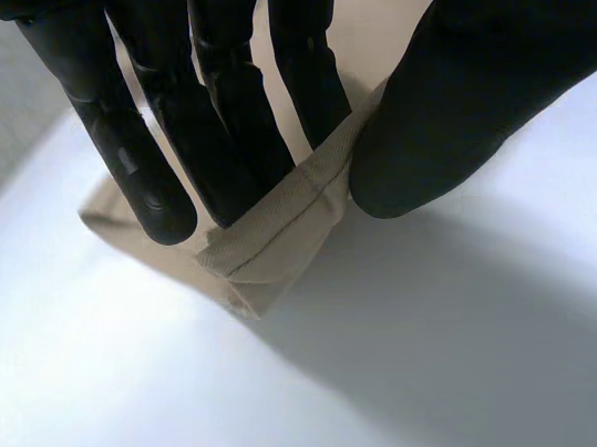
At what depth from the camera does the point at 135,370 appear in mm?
216

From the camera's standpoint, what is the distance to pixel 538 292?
140 millimetres

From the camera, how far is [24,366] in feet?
0.921

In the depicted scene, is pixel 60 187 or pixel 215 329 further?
pixel 60 187

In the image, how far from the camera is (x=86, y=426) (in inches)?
8.38

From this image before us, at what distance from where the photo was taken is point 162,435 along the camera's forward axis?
18.3cm

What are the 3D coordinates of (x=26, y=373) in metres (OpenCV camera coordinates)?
(-0.179, 0.099, 0.275)

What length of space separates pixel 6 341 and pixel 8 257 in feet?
0.454

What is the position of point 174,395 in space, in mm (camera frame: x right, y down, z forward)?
(-56, 78, 192)

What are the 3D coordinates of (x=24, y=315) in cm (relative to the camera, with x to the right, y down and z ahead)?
(-21.1, 7.1, 32.5)

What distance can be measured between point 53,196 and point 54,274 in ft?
0.482

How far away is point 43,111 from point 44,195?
21.2 centimetres

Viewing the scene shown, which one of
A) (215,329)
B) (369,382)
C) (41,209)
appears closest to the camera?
(369,382)

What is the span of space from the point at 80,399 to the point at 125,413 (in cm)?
4.3

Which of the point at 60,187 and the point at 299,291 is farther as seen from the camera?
the point at 60,187

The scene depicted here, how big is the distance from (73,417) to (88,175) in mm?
264

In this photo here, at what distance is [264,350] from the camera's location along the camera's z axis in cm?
17.9

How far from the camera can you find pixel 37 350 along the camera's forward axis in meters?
0.284

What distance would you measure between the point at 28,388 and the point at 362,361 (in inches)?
9.02

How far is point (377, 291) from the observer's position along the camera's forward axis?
0.167m

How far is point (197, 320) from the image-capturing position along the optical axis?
0.692 feet

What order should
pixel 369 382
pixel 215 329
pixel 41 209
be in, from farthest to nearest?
1. pixel 41 209
2. pixel 215 329
3. pixel 369 382
